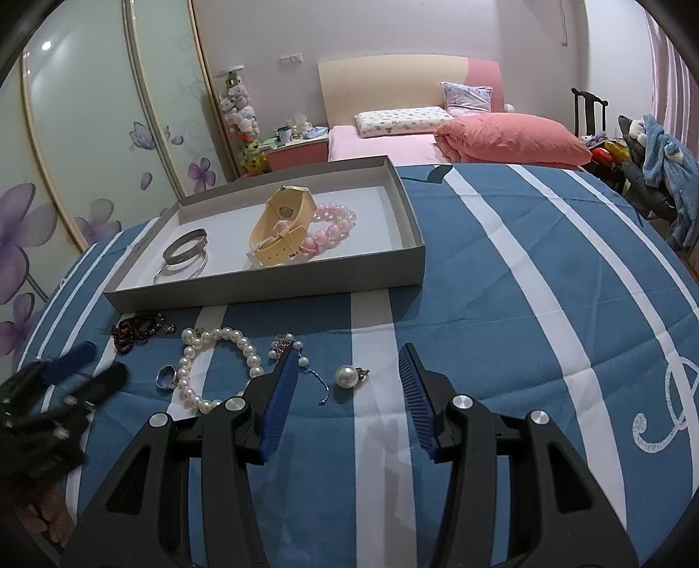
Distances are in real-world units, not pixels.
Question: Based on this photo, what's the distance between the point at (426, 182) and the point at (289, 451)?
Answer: 32.7 centimetres

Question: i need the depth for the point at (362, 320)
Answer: 18.1 centimetres

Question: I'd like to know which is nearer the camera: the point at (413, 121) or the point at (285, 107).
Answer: the point at (413, 121)

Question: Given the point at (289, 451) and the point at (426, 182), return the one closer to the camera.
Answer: the point at (289, 451)

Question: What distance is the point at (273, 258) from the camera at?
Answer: 21.7 centimetres

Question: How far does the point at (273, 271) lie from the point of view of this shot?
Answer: 18.2 centimetres

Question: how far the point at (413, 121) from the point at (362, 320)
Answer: 172.5 centimetres

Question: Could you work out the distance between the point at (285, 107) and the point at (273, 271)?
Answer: 216.9 centimetres

